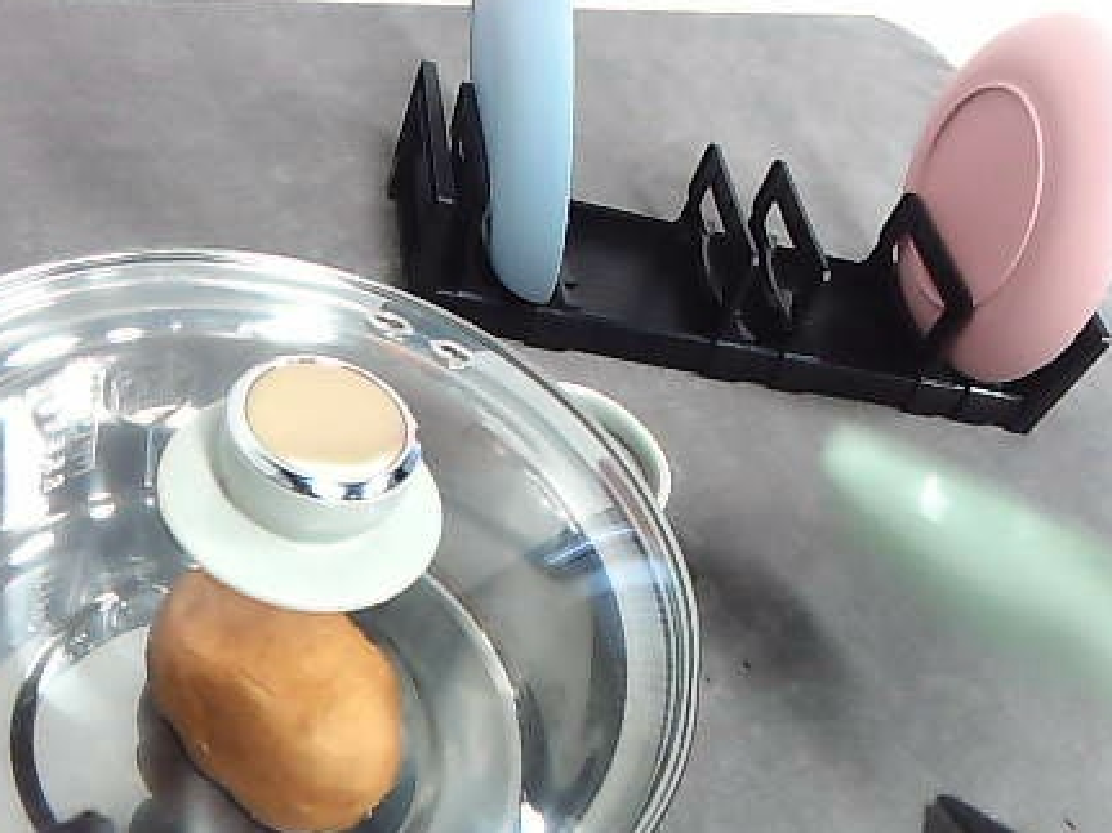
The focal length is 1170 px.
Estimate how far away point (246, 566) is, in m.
0.276
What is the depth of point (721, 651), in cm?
54.4
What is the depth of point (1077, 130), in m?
0.585
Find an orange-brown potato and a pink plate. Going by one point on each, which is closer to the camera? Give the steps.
Orange-brown potato: pixel (277, 702), depth ≈ 33.4 cm
Pink plate: pixel (1022, 194), depth ≈ 62.4 cm
Comparison: 33.4 < 62.4
Closer to the camera: orange-brown potato
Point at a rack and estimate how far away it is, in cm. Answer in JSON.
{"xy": [713, 321], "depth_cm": 68.0}
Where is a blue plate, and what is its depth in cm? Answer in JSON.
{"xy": [519, 107], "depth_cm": 50.2}
